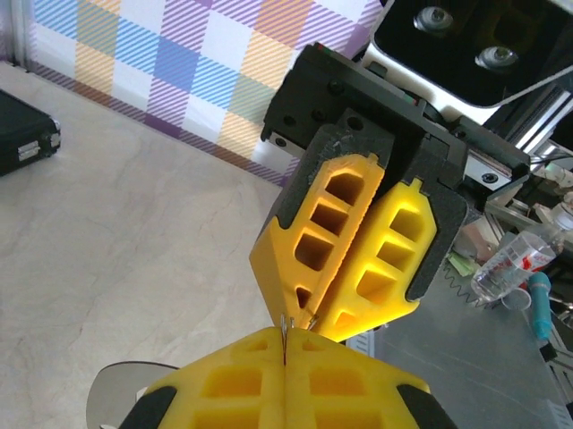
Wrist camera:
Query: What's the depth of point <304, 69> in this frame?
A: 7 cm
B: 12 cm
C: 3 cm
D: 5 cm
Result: B
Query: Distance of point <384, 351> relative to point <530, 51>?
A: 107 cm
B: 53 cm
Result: B
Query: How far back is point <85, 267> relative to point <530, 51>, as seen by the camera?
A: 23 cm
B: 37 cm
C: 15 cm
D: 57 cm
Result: B
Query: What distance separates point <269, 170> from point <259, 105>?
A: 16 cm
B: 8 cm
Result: A
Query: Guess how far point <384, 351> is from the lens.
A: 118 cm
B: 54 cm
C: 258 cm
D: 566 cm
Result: B
